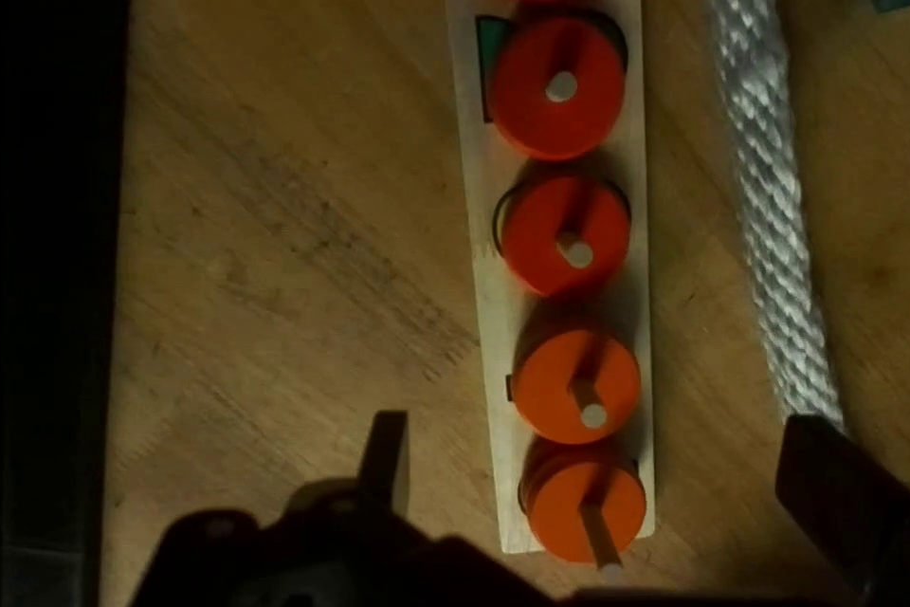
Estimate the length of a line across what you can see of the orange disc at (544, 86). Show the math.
Real span: about 3.5 cm
Edges: (492, 80), (623, 97)
Apparent span = sqrt((623 - 492)^2 + (97 - 80)^2) = 132 px
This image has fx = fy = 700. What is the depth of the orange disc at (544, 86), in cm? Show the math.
Depth = focal length * real span / apparent span = 700 * 3.5 / 132 = 18.6 cm
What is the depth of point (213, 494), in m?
0.24
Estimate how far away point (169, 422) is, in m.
0.23
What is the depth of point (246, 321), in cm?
22.2
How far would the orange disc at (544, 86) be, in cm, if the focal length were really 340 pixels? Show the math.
Depth = focal length * real span / apparent span = 340 * 3.5 / 132 = 9.0 cm
